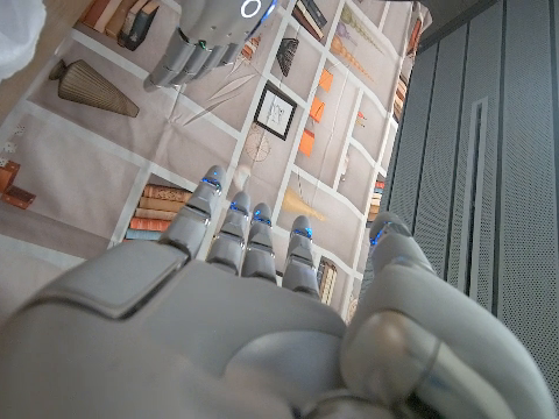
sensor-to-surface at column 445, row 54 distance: 1.9 m
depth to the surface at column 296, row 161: 0.7 m
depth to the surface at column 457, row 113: 1.6 m
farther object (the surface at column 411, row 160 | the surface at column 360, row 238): The surface at column 411, row 160
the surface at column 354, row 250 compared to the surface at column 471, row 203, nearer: The surface at column 354, row 250
